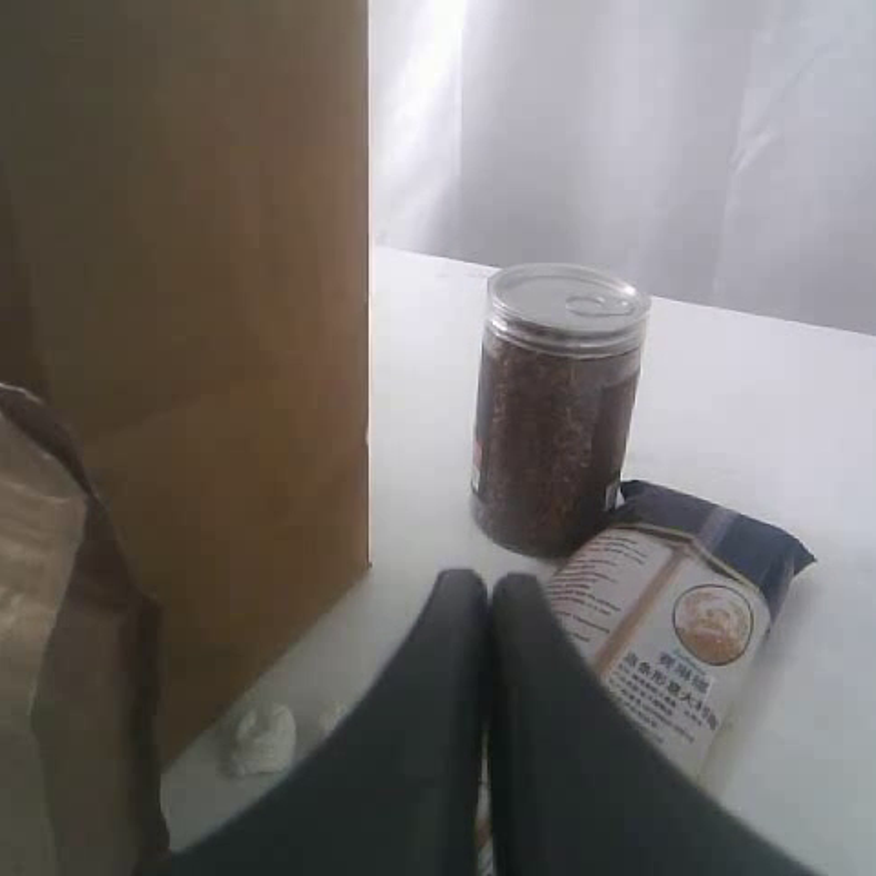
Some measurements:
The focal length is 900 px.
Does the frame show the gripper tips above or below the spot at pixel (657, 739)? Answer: Above.
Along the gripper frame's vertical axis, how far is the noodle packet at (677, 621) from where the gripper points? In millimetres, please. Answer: 133 down
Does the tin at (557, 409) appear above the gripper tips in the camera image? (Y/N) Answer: Y.
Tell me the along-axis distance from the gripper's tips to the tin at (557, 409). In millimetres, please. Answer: 266
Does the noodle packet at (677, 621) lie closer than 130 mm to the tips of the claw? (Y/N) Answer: N.
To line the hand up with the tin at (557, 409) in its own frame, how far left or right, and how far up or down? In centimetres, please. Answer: 3.3 right, then 7.0 down
